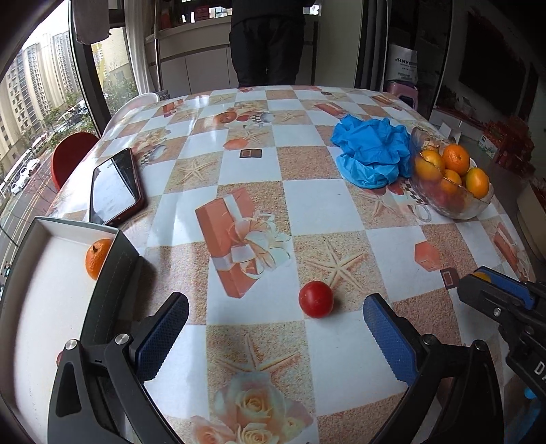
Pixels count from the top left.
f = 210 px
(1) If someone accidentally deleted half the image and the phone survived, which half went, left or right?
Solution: Right
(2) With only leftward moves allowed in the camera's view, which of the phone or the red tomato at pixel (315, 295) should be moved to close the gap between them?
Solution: The red tomato
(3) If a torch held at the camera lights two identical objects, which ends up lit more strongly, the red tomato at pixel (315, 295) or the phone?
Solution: The red tomato
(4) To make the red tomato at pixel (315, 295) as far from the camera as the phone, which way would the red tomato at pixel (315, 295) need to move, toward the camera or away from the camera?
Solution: Away from the camera
